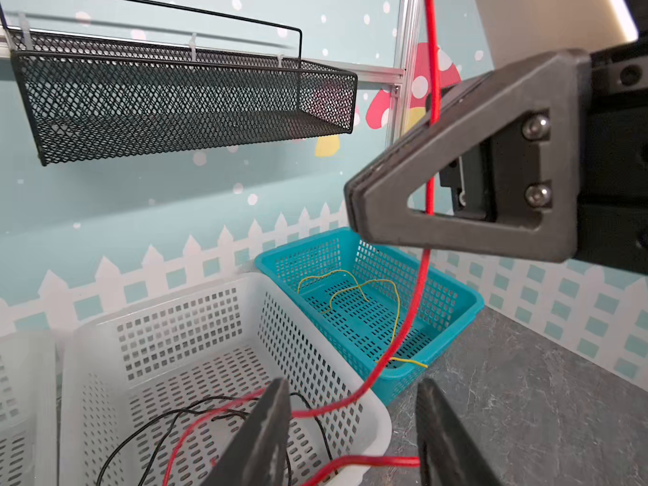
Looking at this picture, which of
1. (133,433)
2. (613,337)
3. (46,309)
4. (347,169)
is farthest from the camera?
(347,169)

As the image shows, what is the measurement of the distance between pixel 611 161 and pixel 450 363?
1.684 ft

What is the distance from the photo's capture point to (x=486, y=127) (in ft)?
0.293

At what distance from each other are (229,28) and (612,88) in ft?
1.772

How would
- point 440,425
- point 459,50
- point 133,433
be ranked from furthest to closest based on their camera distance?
1. point 459,50
2. point 133,433
3. point 440,425

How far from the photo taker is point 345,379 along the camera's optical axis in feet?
1.266

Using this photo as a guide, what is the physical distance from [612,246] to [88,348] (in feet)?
1.735

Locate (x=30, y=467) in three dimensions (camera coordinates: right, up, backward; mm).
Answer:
(-321, -230, -397)

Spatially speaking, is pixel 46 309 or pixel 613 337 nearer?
pixel 46 309

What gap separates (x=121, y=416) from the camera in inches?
17.54

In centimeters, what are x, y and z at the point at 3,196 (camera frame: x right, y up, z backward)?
(-38.0, 5.5, -40.8)

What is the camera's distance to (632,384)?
1.657 ft

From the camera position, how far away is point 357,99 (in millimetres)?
720

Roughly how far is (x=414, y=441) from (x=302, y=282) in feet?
1.157

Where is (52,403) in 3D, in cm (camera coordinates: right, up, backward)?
(-26.7, -14.6, -34.9)

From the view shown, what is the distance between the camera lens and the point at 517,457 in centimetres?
41.0

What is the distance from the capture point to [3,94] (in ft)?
1.238

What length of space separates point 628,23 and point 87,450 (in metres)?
0.463

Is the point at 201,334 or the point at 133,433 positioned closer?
the point at 133,433

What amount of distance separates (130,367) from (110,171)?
26.1 centimetres

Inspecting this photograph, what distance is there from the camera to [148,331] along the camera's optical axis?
1.600ft

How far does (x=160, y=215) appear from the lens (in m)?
0.529

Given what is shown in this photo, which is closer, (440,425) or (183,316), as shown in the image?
(440,425)
